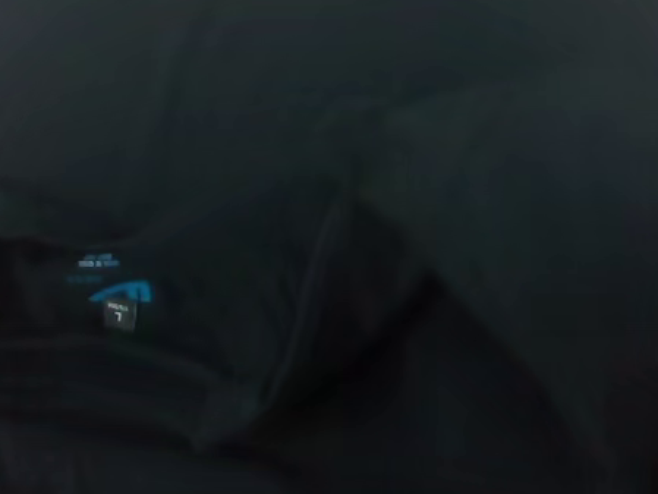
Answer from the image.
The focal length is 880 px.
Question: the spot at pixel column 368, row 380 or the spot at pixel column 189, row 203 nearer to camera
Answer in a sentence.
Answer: Between the spot at pixel column 368, row 380 and the spot at pixel column 189, row 203, the one that comes first in depth is the spot at pixel column 368, row 380.

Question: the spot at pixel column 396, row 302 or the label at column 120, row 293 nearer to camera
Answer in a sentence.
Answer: Between the spot at pixel column 396, row 302 and the label at column 120, row 293, the one that comes first in depth is the spot at pixel column 396, row 302.

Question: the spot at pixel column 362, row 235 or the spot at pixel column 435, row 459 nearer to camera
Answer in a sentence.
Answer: Between the spot at pixel column 362, row 235 and the spot at pixel column 435, row 459, the one that comes first in depth is the spot at pixel column 435, row 459.

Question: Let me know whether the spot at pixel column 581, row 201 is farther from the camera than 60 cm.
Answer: no

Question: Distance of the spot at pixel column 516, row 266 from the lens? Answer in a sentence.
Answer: The camera depth at the spot at pixel column 516, row 266 is 30.1 cm.

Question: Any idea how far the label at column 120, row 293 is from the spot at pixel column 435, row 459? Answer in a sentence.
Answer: The actual distance between the label at column 120, row 293 and the spot at pixel column 435, row 459 is close to 16.3 cm.

